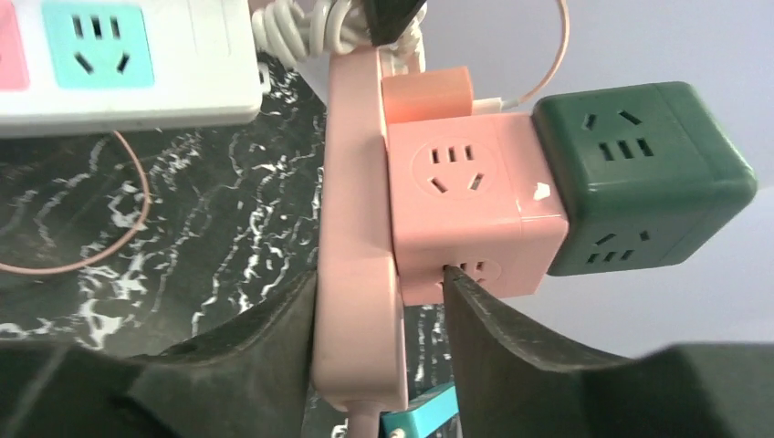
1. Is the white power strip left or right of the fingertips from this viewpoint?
left
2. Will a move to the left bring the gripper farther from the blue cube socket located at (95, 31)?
no
